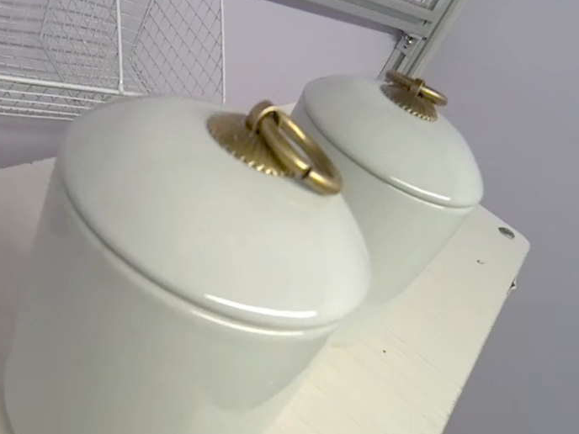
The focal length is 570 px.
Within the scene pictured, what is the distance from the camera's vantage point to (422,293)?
32.0cm

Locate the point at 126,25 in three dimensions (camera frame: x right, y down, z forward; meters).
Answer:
(-0.165, -0.174, 0.578)

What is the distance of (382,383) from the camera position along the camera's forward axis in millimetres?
239

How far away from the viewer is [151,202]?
0.104m

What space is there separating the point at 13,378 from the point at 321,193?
0.087 metres

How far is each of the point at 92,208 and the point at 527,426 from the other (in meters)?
0.794

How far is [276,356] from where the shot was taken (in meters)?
0.111

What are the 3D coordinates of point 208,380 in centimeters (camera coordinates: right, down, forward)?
(-1.6, 3.1, 10.9)

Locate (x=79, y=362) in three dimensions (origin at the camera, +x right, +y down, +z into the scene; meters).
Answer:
(-0.044, 0.029, 0.111)

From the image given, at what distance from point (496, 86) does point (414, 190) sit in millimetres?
673

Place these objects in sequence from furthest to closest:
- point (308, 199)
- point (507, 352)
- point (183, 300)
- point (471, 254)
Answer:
point (507, 352), point (471, 254), point (308, 199), point (183, 300)

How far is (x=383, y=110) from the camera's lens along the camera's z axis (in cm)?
20.9

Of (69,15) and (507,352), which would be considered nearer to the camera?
(69,15)

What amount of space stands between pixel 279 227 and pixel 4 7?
493 mm

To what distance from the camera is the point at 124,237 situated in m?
0.099

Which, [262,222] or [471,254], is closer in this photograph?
[262,222]

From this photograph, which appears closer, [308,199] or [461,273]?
[308,199]

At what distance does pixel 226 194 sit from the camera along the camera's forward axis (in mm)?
111

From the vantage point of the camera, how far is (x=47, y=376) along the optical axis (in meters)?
0.119

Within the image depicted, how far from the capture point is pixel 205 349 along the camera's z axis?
0.340 feet

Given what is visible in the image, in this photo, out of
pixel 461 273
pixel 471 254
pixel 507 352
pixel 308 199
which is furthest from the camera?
pixel 507 352

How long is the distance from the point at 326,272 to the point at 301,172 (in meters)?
0.020

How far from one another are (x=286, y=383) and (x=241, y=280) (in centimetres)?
2.9
